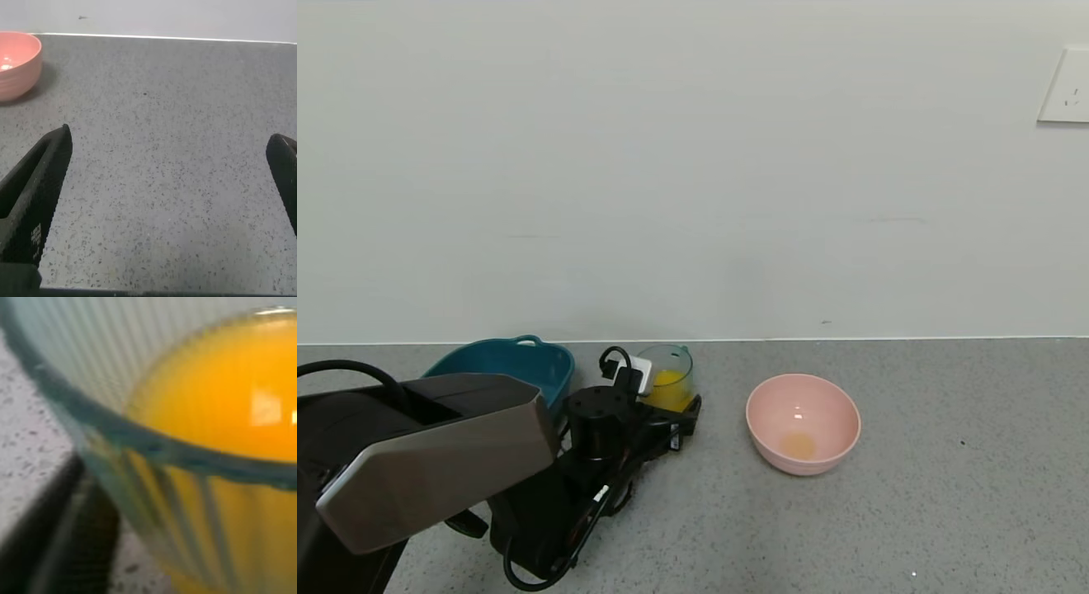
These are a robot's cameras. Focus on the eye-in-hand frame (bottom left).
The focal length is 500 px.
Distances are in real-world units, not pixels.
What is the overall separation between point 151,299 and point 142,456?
0.205ft

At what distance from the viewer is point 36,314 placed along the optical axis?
0.254 ft

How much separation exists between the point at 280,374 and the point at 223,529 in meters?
0.06

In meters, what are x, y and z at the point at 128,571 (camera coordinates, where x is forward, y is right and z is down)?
(0.155, -0.005, 0.038)

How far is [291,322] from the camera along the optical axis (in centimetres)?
11.6

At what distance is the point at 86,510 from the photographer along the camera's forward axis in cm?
9.4

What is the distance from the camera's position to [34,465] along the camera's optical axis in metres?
0.19

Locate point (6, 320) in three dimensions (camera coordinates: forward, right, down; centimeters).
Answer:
(6.8, -1.7, -1.5)

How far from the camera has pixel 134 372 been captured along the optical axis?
10.7cm

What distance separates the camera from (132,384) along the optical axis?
0.11m

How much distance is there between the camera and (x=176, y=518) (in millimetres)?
61

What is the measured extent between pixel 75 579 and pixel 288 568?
0.127 ft

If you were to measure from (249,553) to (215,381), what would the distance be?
0.186 ft

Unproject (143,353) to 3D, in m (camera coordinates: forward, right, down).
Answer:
(0.108, 0.000, -0.019)

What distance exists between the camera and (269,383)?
10.8 cm

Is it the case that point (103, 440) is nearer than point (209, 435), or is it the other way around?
point (103, 440)

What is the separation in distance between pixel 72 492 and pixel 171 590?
0.213 ft

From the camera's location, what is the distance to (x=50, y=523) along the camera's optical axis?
0.302 ft
